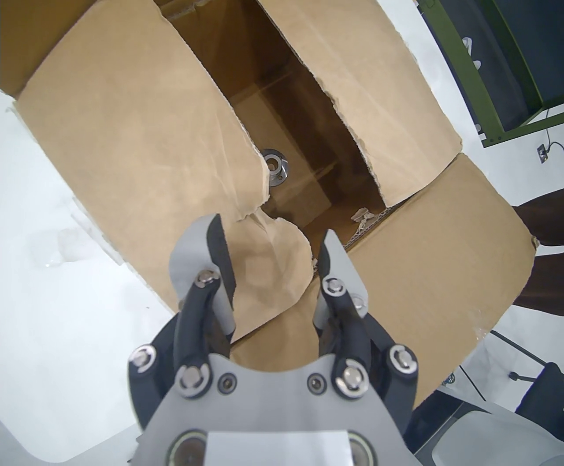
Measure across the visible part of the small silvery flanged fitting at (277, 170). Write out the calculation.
Real span ~ 5.2 cm
Edge pixels: (272, 149), (281, 184)
Span in pixels = sqrt((281 - 272)**2 + (184 - 149)**2) = 36 px
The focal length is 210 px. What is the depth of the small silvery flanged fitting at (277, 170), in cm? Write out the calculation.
Distance = focal length * real span / span in pixels = 210 * 5.2 / 36 = 30.3 cm
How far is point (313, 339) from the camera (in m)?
0.160
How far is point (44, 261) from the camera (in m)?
0.265
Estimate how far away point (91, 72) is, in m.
0.129
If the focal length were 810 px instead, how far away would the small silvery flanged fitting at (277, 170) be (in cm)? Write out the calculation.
Distance = focal length * real span / span in pixels = 810 * 5.2 / 36 = 117.0 cm
